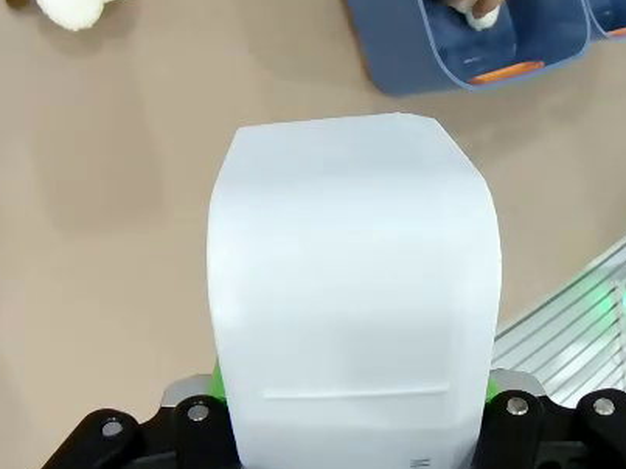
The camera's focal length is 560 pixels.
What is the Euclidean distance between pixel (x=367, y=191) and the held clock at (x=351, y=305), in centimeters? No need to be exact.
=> 2 centimeters
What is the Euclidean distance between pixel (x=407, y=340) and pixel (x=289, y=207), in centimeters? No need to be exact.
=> 3 centimeters
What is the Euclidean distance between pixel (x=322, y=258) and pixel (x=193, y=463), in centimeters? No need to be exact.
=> 5 centimeters
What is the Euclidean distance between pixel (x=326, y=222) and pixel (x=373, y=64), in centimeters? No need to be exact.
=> 37 centimeters
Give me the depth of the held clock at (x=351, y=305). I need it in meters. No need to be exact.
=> 0.09 meters
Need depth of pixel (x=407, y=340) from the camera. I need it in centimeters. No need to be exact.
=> 9 centimeters
